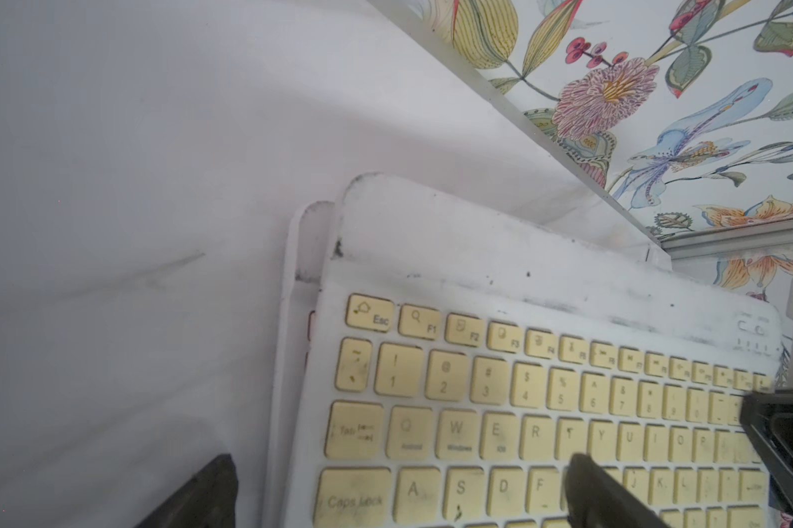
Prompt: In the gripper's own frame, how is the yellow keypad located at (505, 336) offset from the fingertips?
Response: 35 millimetres right, then 21 millimetres up, then 33 millimetres forward

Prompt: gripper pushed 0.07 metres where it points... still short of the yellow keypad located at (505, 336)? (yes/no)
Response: no

